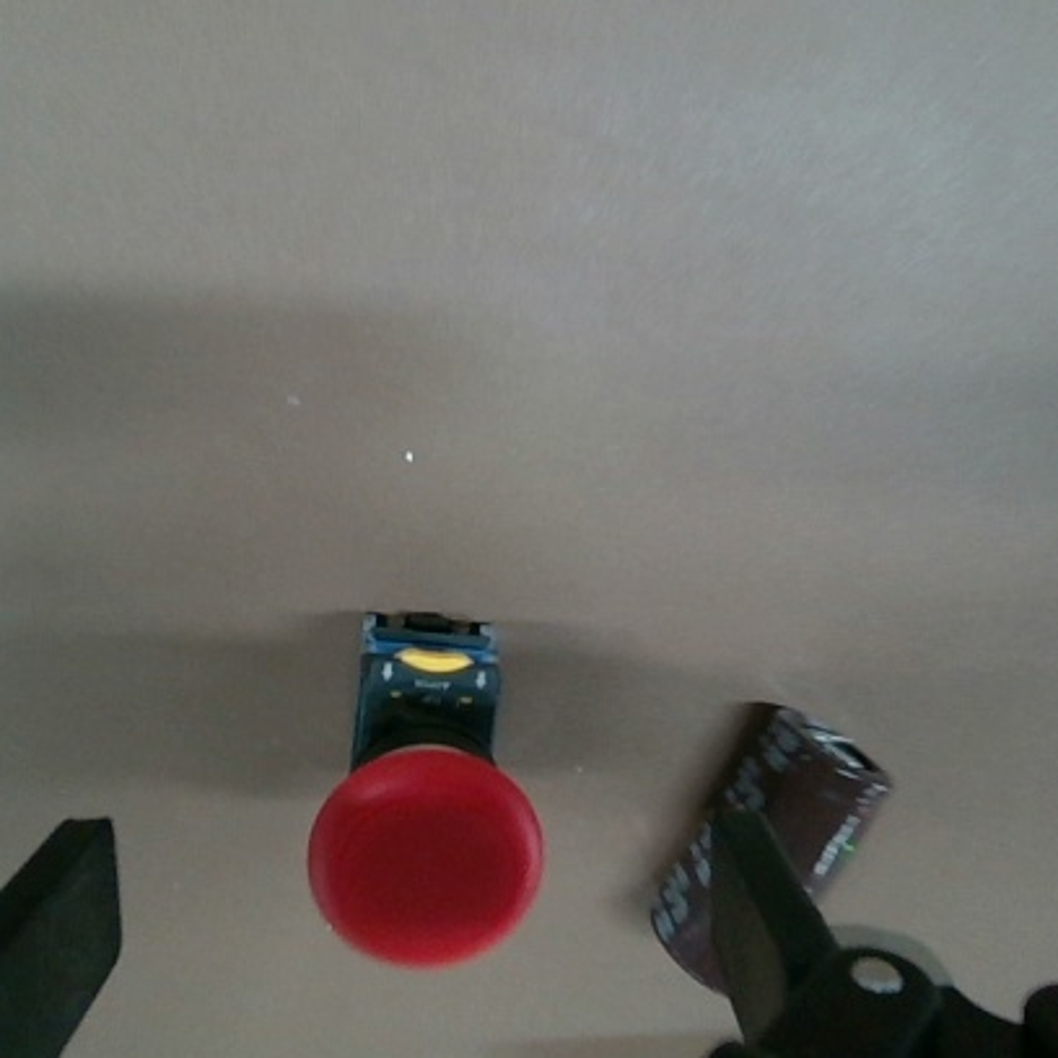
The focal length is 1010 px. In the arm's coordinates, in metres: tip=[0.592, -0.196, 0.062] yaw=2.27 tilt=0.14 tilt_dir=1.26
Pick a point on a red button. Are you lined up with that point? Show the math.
Red button: pixel (426, 846)
Spot straight below the gripper: (419, 837)
Gap right in the picture ≈ 0.001 m
Gap up in the picture ≈ 0.000 m
Picture right, in the arm's axes = (cos(yaw), sin(yaw)) = (cos(2.27), sin(2.27)) = (-0.644, 0.765)
Picture up, in the arm's axes = (-sin(yaw), cos(yaw)) = (-0.765, -0.644)
Move = gap right × picture right + gap up × picture up = 0.001 × (-0.644, 0.765) + 0.000 × (-0.765, -0.644) = (-0.001, 0.001) m
Goal = tip + move = (0.592, -0.196) + (-0.001, 0.001) = (0.591, -0.195) m
Distance to move = √((-0.001)² + 0.001²) = 0.001 m
Lined up (within 0.02 m)? 0.001 < 0.02, so yes
